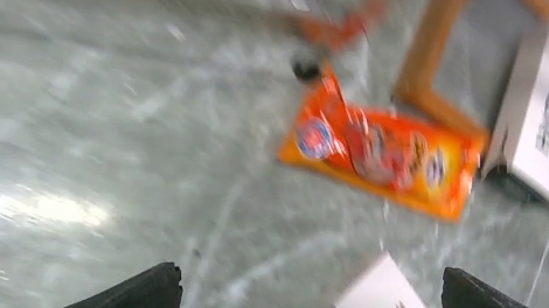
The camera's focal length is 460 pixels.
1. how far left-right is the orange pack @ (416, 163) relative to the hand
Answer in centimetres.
right by 7.2 centimetres
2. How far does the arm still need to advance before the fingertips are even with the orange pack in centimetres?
about 18.0 centimetres
